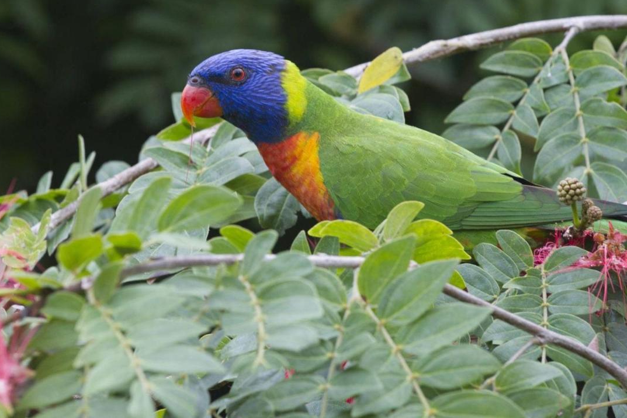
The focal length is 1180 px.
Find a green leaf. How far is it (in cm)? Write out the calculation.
Position in the image: (440, 327)
Edge pixels: (399, 344), (489, 308)
Size in pixels = √((489 - 399)² + (344 - 308)²) = 97 px
Real size ≈ 4.7 cm
Distance from the camera = focal length × real size / size in pixels = 1180 × 4.7 / 97 = 57.2 cm
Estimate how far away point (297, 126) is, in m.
0.856
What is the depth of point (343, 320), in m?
0.578
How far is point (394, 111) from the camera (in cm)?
83.2
